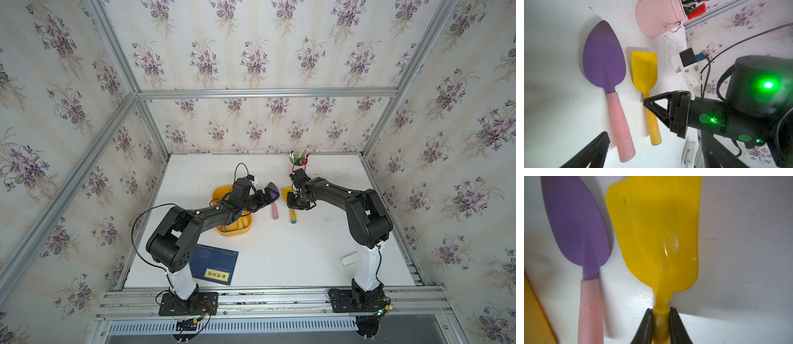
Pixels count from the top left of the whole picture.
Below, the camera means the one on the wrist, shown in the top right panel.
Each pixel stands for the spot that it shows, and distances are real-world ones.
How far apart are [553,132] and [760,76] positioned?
0.25 meters

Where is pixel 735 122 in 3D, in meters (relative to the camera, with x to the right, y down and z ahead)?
(0.117, 0.056, 0.139)

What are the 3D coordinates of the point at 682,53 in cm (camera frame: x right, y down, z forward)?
(4.9, -5.4, 18.5)

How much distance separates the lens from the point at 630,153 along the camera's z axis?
0.15m

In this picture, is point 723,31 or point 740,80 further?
point 723,31

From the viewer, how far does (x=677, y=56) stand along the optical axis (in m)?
0.19

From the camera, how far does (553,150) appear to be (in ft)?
0.36

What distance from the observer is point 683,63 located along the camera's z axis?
0.18 m

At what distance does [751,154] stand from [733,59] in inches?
20.42

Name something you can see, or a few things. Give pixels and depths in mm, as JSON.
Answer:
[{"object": "pink pen cup", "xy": [655, 19], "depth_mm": 227}, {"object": "pink handle", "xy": [620, 127], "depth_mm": 155}]

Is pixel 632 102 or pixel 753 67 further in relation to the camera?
pixel 632 102

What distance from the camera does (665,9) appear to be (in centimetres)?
20.5

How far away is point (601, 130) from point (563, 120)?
5.1cm

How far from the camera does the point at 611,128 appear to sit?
0.17 meters

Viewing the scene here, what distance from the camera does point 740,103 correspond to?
12.7cm

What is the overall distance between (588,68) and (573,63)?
18 mm

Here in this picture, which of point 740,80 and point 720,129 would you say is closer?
point 740,80

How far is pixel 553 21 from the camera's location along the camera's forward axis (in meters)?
0.12
